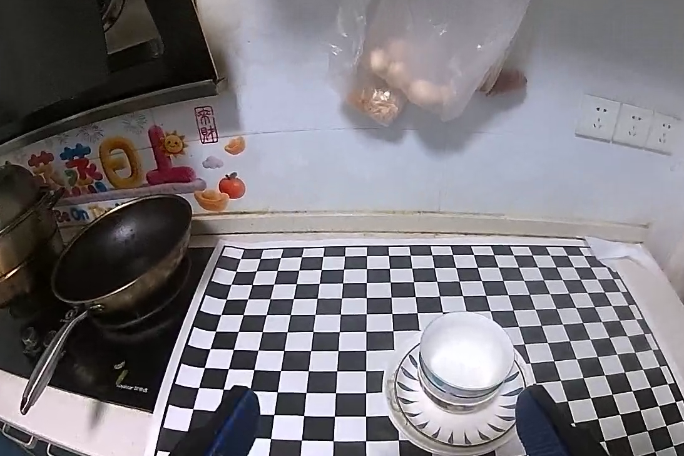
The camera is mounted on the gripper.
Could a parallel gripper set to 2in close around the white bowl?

No

